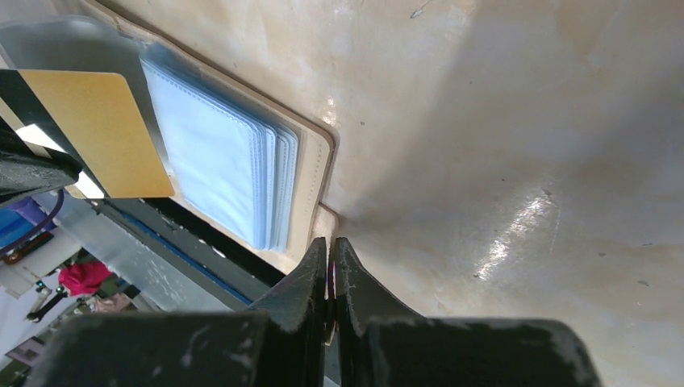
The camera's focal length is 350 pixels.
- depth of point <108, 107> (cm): 14.5
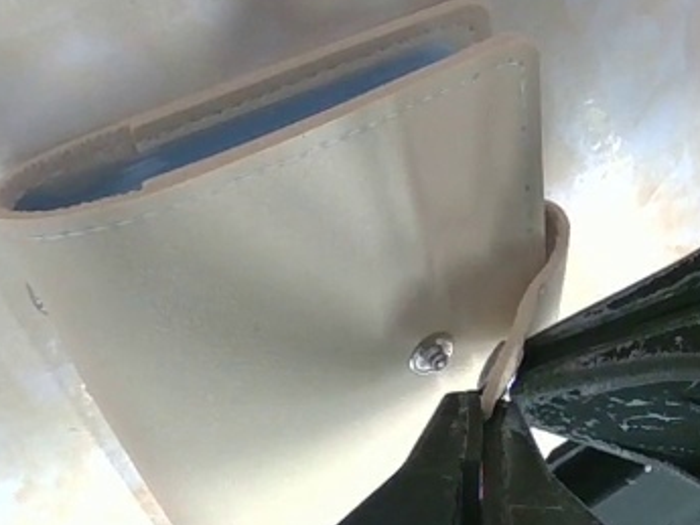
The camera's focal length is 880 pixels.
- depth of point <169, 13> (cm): 12.0
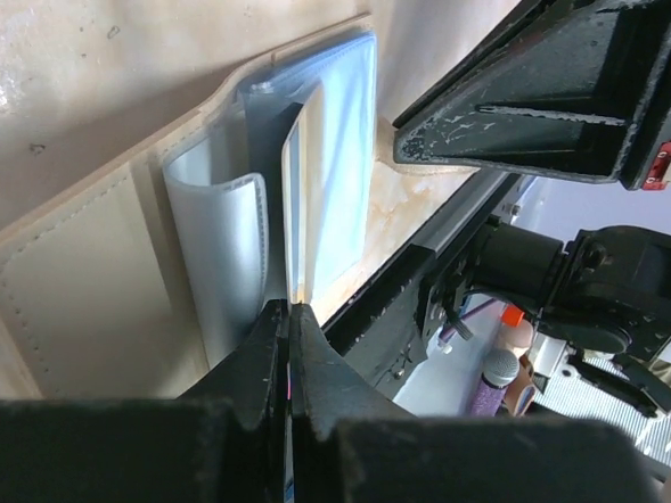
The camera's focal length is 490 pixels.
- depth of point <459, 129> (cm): 19.2
